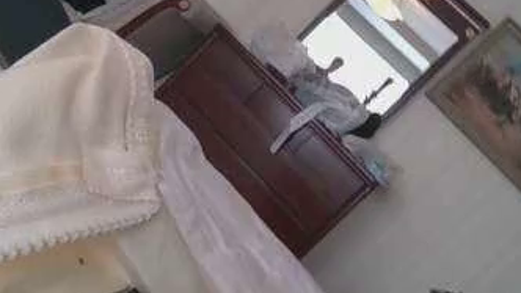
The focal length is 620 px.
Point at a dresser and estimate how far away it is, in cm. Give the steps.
Location: (234, 104)
Endpoints: (187, 62), (339, 220)
Span in the image = √((339 - 187)² + (220 - 62)²) = 219 px
Real span ≈ 114.0 cm
Distance = focal length × real span / span in the image = 620 × 114.0 / 219 = 322.7 cm
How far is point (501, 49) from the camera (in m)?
3.357
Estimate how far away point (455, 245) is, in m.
3.385
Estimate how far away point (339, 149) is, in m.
3.053
